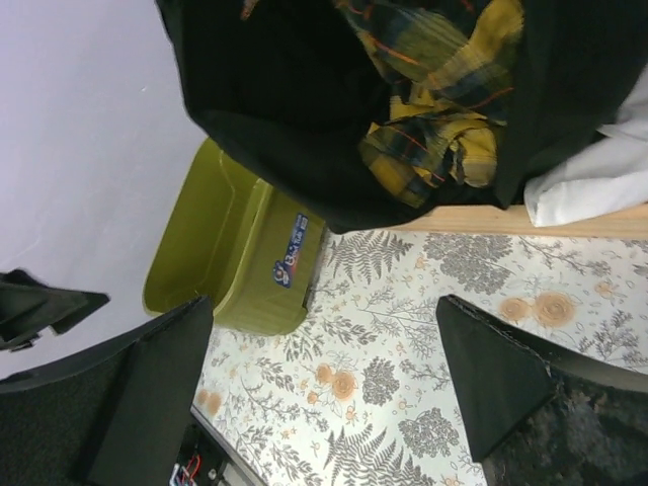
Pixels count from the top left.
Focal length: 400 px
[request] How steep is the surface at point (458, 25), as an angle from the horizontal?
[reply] 80 degrees
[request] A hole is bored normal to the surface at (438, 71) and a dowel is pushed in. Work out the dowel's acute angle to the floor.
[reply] 1 degree
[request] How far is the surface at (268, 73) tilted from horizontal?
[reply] 79 degrees
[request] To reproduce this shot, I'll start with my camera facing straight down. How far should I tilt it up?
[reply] 48 degrees
